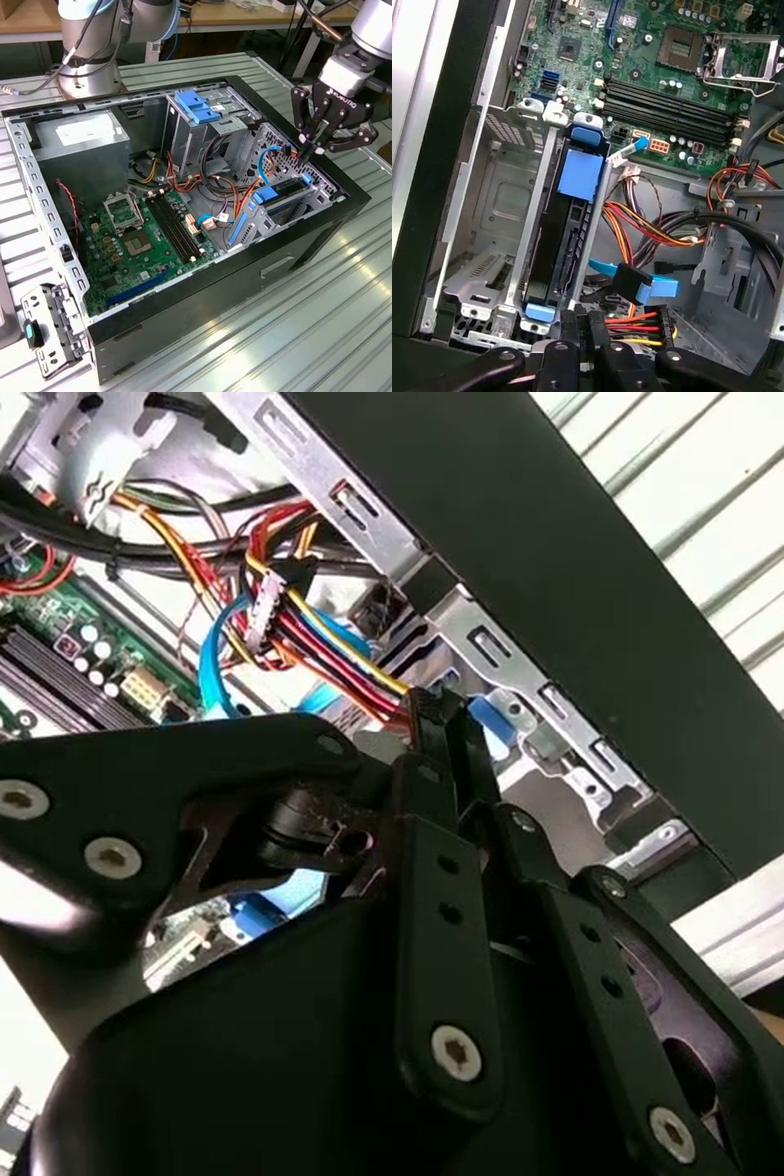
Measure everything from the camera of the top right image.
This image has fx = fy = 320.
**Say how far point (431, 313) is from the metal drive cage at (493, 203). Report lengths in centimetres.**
17 cm

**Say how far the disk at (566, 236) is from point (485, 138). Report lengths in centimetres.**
15 cm

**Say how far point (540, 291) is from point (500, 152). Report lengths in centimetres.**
19 cm

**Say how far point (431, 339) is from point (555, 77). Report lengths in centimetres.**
25 cm

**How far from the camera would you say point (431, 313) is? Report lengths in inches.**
7 in

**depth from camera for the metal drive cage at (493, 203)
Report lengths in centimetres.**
33 cm

